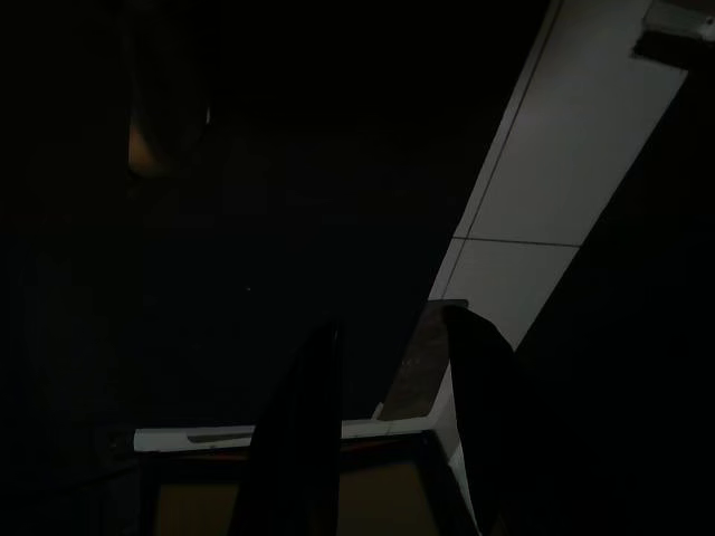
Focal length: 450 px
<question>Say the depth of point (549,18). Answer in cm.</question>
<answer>53.6 cm</answer>
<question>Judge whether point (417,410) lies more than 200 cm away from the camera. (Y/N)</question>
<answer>N</answer>
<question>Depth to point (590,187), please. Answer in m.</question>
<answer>0.695 m</answer>
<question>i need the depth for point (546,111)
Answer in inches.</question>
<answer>23.8 in</answer>
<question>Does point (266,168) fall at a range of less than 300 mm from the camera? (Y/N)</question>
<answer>N</answer>
